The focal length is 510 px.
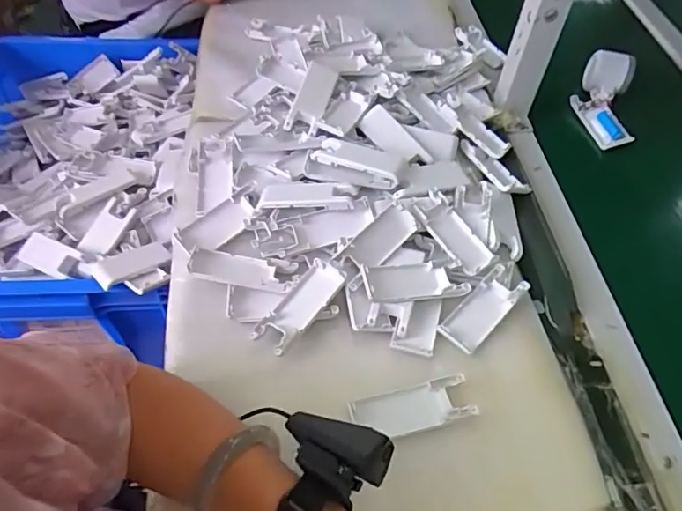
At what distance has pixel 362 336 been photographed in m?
0.47

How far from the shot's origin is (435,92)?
2.279ft

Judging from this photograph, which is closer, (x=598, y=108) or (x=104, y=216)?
(x=104, y=216)

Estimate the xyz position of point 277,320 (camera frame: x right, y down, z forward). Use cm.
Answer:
(-5.9, 6.0, 47.6)

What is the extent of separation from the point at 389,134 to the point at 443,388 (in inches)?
12.65

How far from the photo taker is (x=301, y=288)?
492 mm

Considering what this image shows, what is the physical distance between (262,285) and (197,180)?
17.4cm

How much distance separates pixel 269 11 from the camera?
0.85 m

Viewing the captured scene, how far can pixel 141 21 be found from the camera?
3.191 feet

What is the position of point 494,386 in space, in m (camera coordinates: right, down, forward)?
(0.133, 0.113, 0.444)

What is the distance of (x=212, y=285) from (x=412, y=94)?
35.9cm

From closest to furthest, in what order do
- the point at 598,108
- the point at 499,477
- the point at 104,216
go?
1. the point at 499,477
2. the point at 104,216
3. the point at 598,108

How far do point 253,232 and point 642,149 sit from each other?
0.57 metres

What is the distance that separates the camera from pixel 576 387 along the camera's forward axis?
0.47 meters

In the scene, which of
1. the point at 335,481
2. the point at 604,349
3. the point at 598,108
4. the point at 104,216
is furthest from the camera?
the point at 598,108

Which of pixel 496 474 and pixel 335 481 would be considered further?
pixel 496 474

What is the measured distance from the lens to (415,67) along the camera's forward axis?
27.36 inches

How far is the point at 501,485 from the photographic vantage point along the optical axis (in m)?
0.41

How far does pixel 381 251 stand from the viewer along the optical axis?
1.682 ft

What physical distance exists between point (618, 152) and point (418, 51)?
1.079 ft

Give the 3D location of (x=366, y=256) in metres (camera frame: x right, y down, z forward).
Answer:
(0.026, 0.001, 0.507)

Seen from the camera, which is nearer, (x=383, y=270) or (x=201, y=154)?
(x=383, y=270)

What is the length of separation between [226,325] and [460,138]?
0.37 metres
